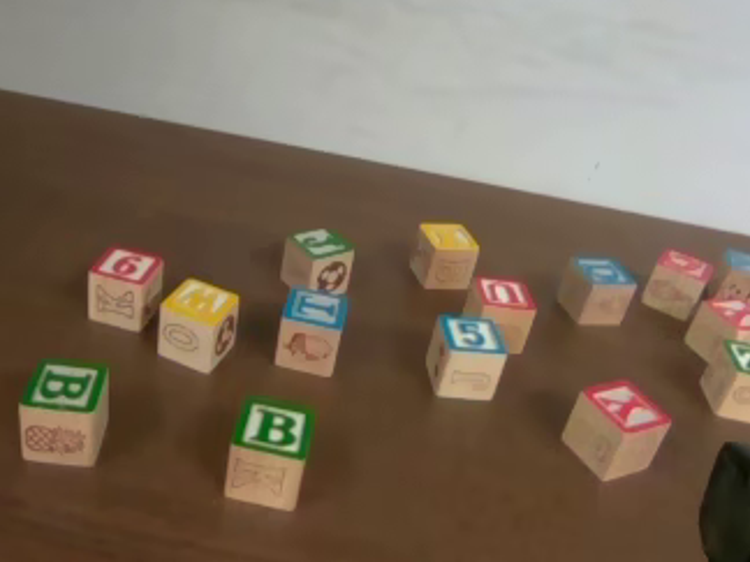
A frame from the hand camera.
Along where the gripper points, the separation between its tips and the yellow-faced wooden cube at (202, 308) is 24 centimeters.
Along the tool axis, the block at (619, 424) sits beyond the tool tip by 19 centimeters.
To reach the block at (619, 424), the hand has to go right.
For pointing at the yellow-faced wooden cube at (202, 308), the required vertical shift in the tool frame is down.
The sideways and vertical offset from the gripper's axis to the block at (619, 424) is 15 centimeters to the right and 15 centimeters down.
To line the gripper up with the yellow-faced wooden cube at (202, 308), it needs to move 4 centimeters to the left.
